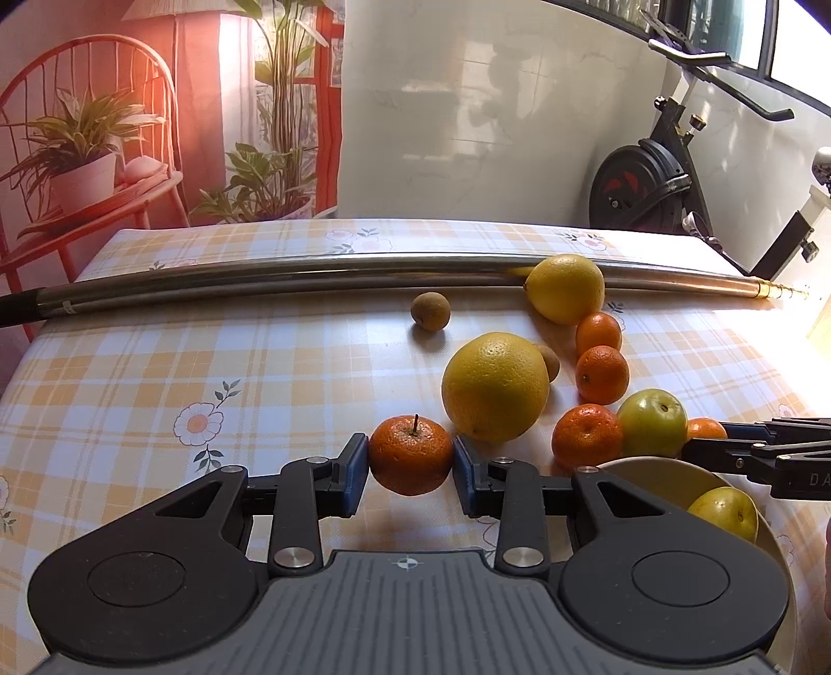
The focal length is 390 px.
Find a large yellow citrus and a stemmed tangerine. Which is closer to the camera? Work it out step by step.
Large yellow citrus: at (494, 392), depth ≈ 17.8 cm
Stemmed tangerine: at (411, 442), depth ≈ 14.0 cm
Depths: 14.0 < 17.8
Closer to the camera: stemmed tangerine
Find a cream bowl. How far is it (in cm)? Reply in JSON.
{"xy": [649, 468], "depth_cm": 16.8}
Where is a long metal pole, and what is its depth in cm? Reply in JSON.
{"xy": [312, 281], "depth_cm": 28.2}
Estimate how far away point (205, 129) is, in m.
0.647
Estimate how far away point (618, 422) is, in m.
0.185
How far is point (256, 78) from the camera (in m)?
0.669
